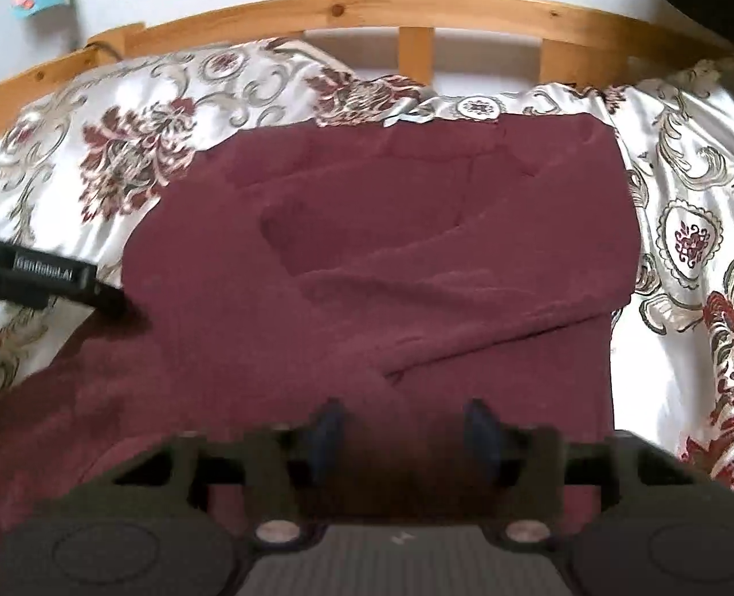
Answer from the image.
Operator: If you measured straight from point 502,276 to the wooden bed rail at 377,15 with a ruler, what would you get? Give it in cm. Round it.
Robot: 42
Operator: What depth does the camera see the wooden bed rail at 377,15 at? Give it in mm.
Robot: 472
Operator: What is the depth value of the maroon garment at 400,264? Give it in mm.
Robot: 272
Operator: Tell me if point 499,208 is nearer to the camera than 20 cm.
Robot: no
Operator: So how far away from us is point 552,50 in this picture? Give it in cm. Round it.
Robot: 44
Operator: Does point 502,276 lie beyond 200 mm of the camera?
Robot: yes
